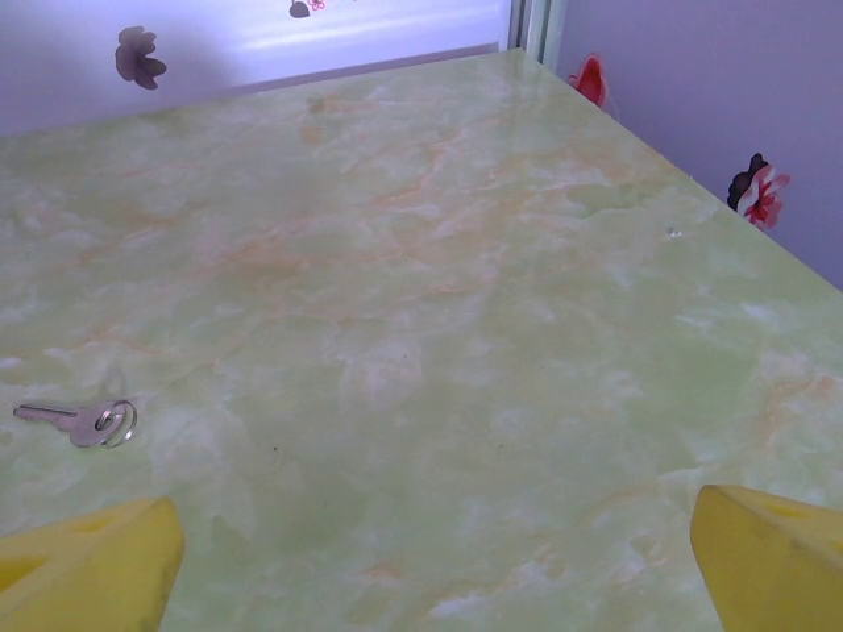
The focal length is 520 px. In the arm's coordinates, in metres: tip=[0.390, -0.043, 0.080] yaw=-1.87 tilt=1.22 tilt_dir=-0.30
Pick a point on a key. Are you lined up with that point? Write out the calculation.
Key: pixel (95, 424)
Going straight down, the gripper lands at: (440, 622)
Gap right in the image ~ -0.125 m
Gap up in the image ~ 0.065 m
Image right, in the arm's axes = (cos(yaw), sin(yaw)) = (cos(-1.87), sin(-1.87)) = (-0.295, -0.956)
Image up, in the arm's axes = (-sin(yaw), cos(yaw)) = (0.956, -0.295)
Move = gap right * image right + gap up * image up = -0.125 * (-0.295, -0.956) + 0.065 * (0.956, -0.295) = (0.099, 0.100) m
Goal = tip + move = (0.390, -0.043) + (0.099, 0.100) = (0.489, 0.057) m
Distance to move = sqrt(0.099**2 + 0.100**2) = 0.141 m
Lined up (within 0.02 m)? 0.141 >= 0.02, so no
